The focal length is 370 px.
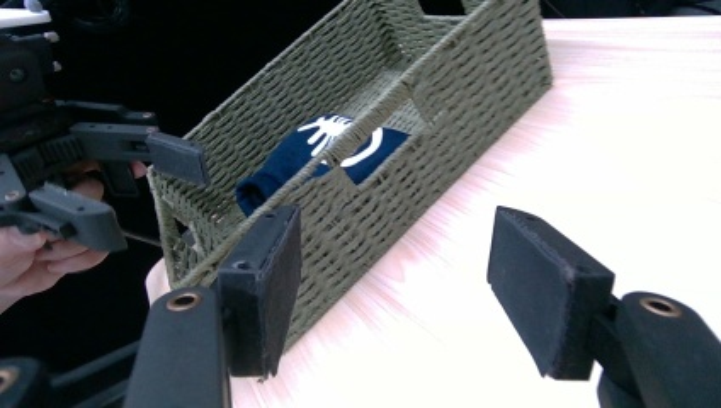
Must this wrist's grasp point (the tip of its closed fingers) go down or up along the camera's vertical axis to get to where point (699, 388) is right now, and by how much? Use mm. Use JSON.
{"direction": "down", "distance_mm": 16}

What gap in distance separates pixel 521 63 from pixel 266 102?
12.20 inches

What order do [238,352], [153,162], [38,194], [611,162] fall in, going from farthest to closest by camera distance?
1. [611,162]
2. [153,162]
3. [38,194]
4. [238,352]

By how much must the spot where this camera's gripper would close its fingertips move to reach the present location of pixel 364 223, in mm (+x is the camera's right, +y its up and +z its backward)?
(-4, -7, -200)

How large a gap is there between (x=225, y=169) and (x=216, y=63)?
567 millimetres

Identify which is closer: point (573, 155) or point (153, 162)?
point (153, 162)

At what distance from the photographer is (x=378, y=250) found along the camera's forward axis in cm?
33.3

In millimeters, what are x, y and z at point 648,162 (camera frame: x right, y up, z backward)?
(218, 32, -275)

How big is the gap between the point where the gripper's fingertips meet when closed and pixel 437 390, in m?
0.18

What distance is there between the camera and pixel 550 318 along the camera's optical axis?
0.07 metres

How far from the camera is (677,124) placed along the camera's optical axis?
0.28m

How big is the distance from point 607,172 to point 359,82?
36.0cm

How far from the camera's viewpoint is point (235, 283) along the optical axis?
0.07 m

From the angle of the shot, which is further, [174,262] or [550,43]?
[550,43]

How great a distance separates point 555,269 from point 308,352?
0.916 ft

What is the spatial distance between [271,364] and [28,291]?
11.24 inches

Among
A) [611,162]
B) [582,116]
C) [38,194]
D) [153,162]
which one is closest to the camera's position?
[38,194]

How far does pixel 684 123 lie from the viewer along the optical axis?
0.922 feet

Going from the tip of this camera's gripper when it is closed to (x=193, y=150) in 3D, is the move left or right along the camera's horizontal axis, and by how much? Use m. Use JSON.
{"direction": "left", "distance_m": 0.100}

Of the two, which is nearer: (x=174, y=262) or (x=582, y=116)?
(x=174, y=262)

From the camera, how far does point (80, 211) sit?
0.16 meters

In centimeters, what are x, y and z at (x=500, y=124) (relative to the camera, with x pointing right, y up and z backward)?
(13.7, 7.8, -35.6)

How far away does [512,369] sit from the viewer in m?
0.23

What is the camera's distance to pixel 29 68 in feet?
0.66

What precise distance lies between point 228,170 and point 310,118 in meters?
0.14

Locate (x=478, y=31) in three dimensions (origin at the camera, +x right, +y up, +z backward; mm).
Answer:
(100, 145, -305)

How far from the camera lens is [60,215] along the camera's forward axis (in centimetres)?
16.2
